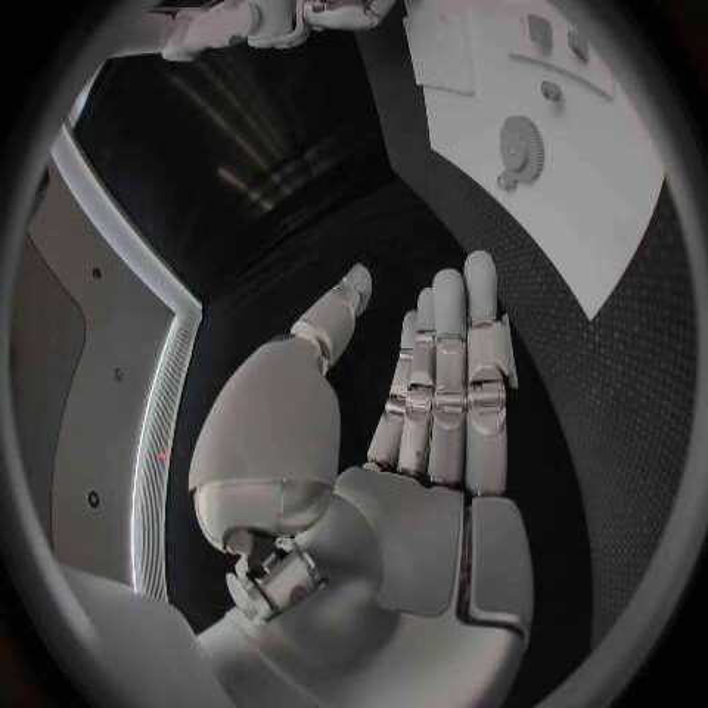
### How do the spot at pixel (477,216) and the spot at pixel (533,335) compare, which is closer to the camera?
The spot at pixel (533,335)

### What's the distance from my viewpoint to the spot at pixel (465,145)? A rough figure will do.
22 cm

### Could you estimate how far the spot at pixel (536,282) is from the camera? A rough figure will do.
20 cm

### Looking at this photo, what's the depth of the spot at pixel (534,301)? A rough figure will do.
21 cm

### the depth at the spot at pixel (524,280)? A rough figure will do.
22 cm

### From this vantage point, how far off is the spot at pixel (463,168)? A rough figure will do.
25 cm

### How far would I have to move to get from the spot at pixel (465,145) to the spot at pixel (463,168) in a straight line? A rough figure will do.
4 cm

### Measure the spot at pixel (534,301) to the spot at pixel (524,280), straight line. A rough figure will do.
3 cm

